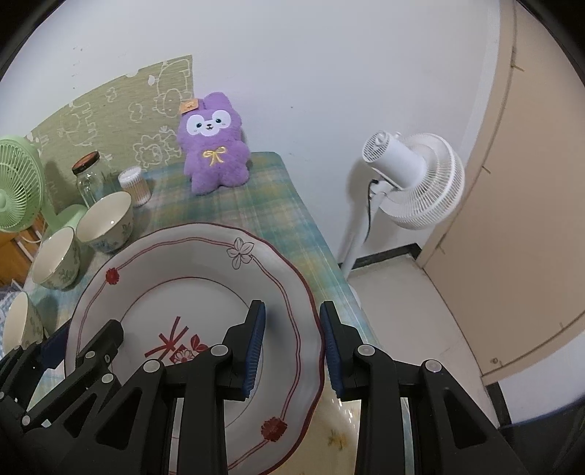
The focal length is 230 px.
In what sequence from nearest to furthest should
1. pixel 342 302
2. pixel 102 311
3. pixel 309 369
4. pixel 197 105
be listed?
1. pixel 309 369
2. pixel 102 311
3. pixel 342 302
4. pixel 197 105

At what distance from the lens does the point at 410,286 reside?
1.123 m

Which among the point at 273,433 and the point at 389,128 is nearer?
the point at 273,433

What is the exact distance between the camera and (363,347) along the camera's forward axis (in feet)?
0.260

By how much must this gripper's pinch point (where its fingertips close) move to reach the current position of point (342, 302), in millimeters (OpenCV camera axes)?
(63, 28, 144)

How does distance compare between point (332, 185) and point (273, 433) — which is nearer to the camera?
point (273, 433)

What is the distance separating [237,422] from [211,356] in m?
0.061

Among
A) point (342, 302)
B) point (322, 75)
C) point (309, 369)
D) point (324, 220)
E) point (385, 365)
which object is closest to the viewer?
point (385, 365)

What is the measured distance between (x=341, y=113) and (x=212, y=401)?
642 mm

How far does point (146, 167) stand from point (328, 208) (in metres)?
0.594

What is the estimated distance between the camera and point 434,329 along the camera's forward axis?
95.5 cm

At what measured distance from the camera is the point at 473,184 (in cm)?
72.7

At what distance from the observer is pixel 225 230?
0.147 m

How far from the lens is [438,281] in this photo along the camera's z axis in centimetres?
107.5

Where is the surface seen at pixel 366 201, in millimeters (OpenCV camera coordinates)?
(284, -186, 806)

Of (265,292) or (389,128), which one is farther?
(389,128)

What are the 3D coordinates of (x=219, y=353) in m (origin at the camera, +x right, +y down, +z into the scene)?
(-0.027, 0.039, 0.076)

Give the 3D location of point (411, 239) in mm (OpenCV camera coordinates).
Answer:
(692, -62, 1159)

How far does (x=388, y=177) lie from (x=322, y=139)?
210 mm

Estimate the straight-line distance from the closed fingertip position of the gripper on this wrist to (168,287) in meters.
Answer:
0.094

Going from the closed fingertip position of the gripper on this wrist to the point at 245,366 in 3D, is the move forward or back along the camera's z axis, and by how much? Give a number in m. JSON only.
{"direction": "back", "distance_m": 0.056}

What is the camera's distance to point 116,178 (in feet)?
1.439

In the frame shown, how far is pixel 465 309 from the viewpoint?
35.34 inches

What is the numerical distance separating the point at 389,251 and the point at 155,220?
3.771 ft

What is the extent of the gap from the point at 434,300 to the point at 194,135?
4.300 ft

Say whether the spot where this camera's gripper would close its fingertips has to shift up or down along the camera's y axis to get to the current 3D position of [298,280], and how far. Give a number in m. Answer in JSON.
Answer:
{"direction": "up", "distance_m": 0.020}

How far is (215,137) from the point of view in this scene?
37.0 cm
